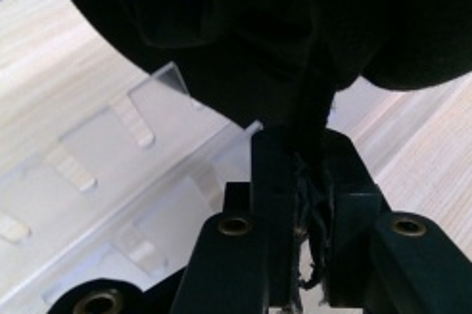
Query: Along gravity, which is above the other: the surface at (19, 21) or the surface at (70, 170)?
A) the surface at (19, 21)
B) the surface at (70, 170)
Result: B)
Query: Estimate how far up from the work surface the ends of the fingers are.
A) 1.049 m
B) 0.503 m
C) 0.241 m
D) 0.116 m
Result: D)
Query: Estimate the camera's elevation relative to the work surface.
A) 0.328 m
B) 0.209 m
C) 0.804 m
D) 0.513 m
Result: B)
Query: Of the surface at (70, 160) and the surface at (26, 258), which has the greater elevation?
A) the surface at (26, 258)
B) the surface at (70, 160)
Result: B)
